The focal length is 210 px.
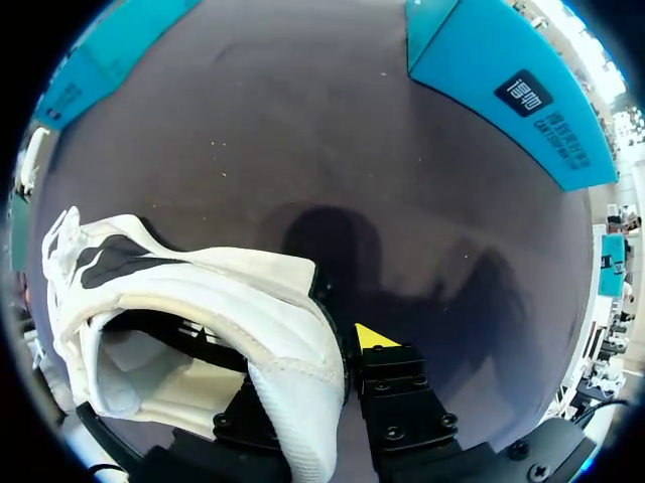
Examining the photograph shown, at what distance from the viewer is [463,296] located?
0.526 feet

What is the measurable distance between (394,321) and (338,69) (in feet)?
0.75

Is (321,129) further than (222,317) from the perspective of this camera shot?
Yes

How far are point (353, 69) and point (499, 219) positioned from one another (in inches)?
8.13

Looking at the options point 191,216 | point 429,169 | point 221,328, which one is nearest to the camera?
point 221,328

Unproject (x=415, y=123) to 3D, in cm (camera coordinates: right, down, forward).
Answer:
(7.0, -11.1, 15.6)

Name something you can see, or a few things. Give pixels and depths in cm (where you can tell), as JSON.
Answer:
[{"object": "heel wall", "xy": [293, 373]}, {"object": "shoe", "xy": [192, 292], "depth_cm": 6.3}]

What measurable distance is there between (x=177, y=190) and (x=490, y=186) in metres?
0.28

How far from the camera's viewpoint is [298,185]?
0.468ft

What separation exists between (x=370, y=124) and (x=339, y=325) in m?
0.16

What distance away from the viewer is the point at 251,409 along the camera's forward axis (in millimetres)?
52

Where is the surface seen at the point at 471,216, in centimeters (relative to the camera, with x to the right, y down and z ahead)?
(12.1, -2.7, 16.2)

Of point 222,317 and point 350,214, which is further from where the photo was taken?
point 350,214

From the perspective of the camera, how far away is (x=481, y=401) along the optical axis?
16.9 cm

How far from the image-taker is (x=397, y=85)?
6.10 inches

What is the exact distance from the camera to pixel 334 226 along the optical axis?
0.15 metres

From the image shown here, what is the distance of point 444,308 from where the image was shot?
0.16 metres

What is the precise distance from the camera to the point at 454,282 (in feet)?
0.52
